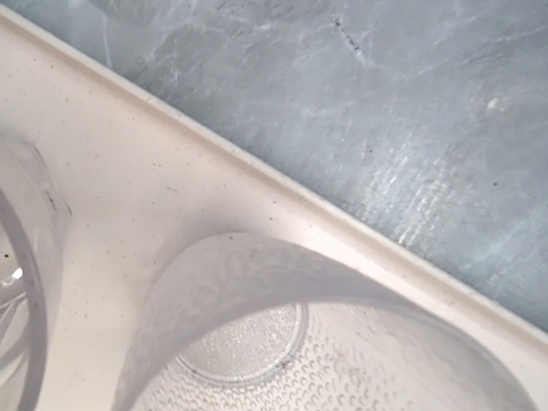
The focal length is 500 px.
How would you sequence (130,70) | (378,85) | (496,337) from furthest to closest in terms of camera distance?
1. (496,337)
2. (378,85)
3. (130,70)

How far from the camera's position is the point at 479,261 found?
0.678ft

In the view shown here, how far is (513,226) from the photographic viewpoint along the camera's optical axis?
0.680 ft

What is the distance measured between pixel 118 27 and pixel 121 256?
0.248 ft

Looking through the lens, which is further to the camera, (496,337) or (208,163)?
(496,337)

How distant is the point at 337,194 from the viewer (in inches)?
7.55

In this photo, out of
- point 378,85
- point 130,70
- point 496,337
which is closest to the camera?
point 130,70

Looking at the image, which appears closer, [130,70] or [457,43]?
[130,70]

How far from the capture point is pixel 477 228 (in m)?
0.205

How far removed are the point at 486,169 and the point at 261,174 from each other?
0.252 feet

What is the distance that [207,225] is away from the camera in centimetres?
18.0

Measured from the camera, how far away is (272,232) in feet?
0.607

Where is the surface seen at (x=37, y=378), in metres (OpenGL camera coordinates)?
(-0.043, -0.030, -0.086)

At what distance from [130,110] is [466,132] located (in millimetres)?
114

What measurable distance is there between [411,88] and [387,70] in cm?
1.0

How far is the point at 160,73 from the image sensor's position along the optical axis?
6.73 inches

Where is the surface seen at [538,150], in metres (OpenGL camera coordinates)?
(0.083, 0.018, -0.205)

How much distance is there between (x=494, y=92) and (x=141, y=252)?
12.9cm

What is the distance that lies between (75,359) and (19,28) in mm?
112

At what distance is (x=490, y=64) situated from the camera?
0.645 feet

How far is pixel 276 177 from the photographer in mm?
178

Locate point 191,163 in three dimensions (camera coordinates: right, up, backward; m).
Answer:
(-0.029, 0.014, -0.175)

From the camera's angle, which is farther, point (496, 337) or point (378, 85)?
point (496, 337)
